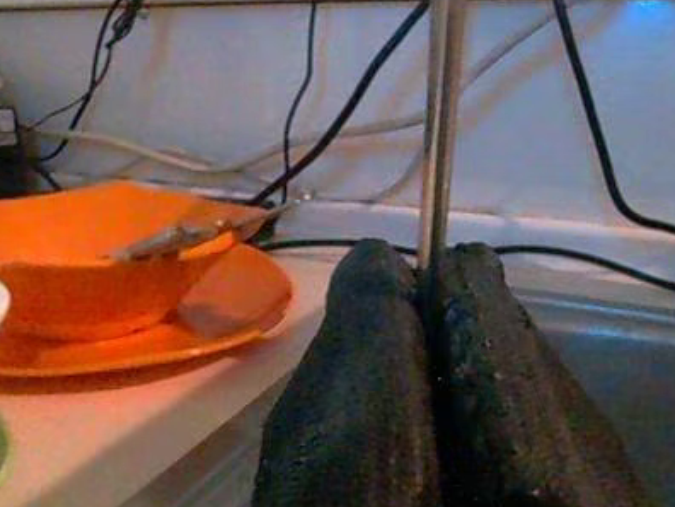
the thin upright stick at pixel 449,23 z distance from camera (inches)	2.9
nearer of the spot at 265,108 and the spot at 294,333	spot at 294,333
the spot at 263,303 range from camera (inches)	15.7
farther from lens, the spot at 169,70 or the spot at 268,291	spot at 169,70
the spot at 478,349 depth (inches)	2.8
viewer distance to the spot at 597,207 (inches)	18.5
